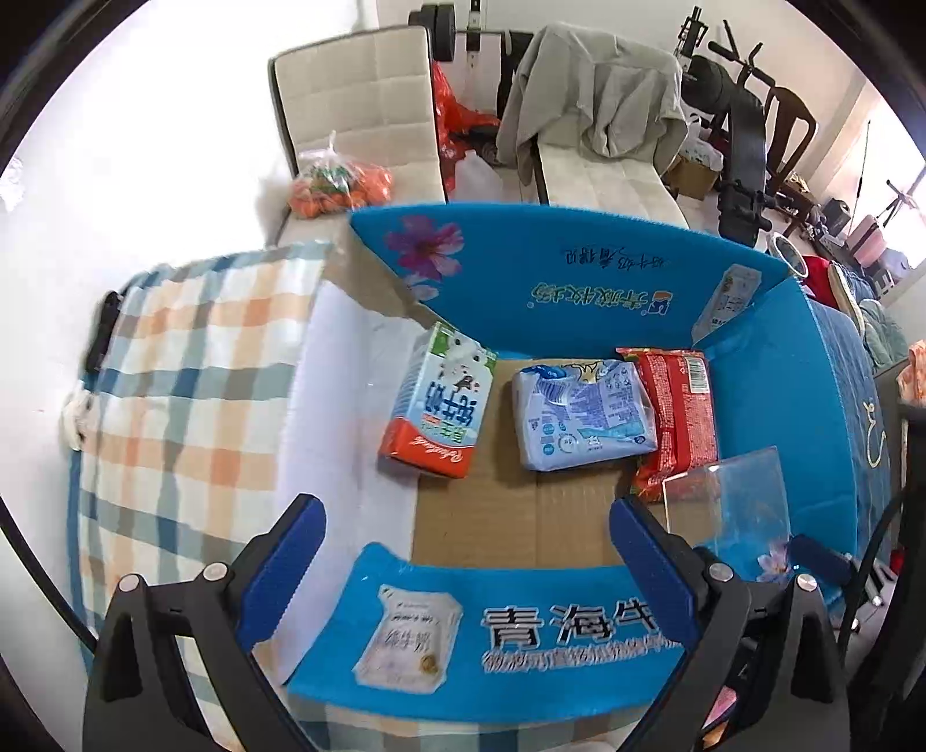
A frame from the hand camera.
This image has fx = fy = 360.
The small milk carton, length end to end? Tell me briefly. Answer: 8.4 centimetres or so.
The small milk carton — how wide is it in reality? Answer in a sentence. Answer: I'd estimate 5.1 centimetres.
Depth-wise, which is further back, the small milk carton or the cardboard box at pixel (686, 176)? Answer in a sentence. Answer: The cardboard box is further.
